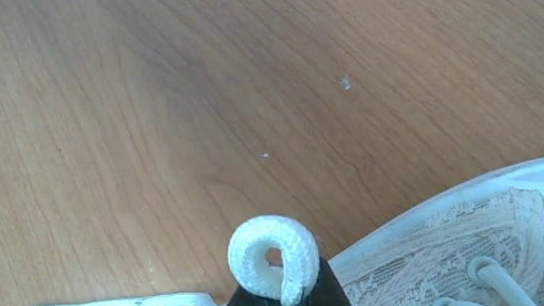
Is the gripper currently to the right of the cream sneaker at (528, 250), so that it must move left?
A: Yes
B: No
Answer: B
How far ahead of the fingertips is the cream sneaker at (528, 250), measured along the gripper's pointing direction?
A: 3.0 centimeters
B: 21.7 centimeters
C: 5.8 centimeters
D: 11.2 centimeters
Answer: A
